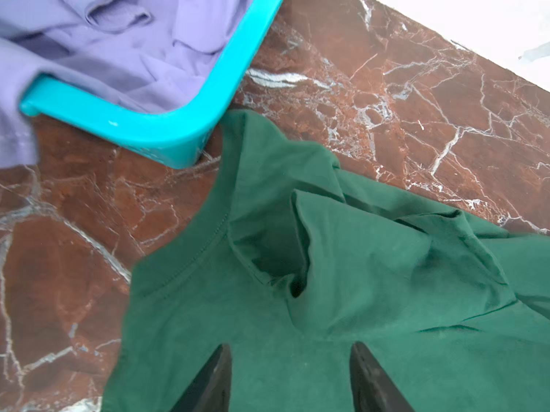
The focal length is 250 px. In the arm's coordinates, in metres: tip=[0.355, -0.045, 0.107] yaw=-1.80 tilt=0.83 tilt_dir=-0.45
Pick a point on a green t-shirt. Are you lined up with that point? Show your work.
Green t-shirt: at (397, 342)
Spot straight below the gripper: (258, 337)
Offset right in the image ~ 0.115 m
Offset up in the image ~ -0.007 m
Image right, in the arm's axes = (cos(yaw), sin(yaw)) = (cos(-1.80), sin(-1.80)) = (-0.227, -0.974)
Image up, in the arm's axes = (-sin(yaw), cos(yaw)) = (0.974, -0.227)
Move = offset right * image right + offset up * image up = 0.115 * (-0.227, -0.974) + (-0.007) * (0.974, -0.227) = (-0.033, -0.110) m
New position = tip + move = (0.355, -0.045) + (-0.033, -0.110) = (0.322, -0.155) m
Length of the move = sqrt((-0.033)**2 + (-0.110)**2) = 0.115 m
Lined up (within 0.02 m)? 0.115 >= 0.02, so no
